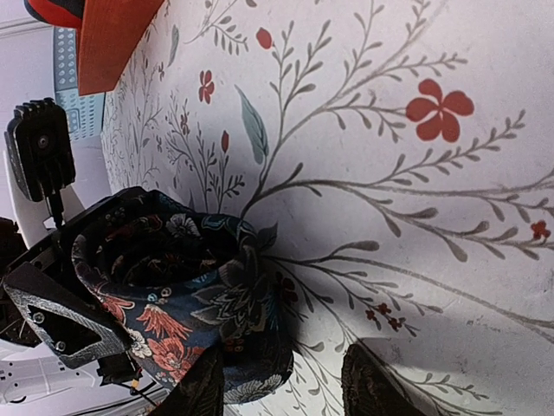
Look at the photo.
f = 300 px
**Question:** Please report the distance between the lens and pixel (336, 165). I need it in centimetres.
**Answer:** About 8.0 centimetres.

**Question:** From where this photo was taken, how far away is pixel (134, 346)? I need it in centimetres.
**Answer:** About 10.2 centimetres.

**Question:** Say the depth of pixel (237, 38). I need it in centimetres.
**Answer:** About 9.8 centimetres.

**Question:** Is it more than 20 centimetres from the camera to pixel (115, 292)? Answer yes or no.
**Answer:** No.

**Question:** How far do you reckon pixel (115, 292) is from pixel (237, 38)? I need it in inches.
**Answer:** About 4.0 inches.

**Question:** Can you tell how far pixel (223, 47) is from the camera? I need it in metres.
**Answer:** About 0.107 metres.

